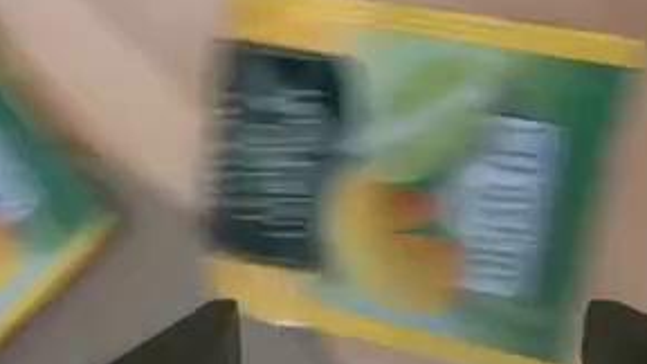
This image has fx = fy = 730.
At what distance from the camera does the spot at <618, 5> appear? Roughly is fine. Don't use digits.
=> one hundred twenty-four millimetres
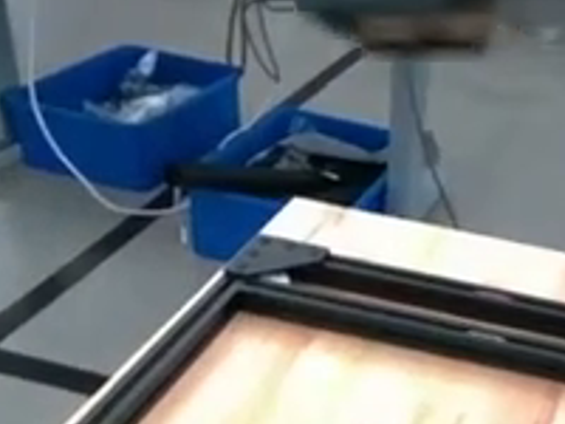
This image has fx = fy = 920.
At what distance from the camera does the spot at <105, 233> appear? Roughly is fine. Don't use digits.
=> two thousand five hundred sixty-four millimetres
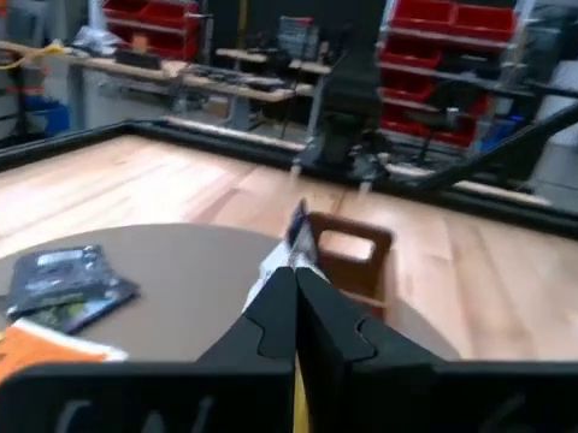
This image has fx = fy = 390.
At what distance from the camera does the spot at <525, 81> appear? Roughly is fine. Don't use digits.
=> three thousand five hundred ten millimetres
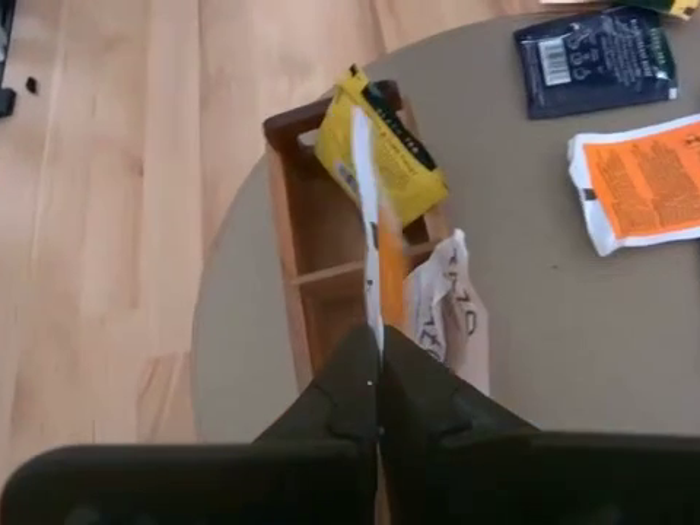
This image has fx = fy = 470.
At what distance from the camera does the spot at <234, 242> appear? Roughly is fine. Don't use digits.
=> two hundred ninety-one millimetres
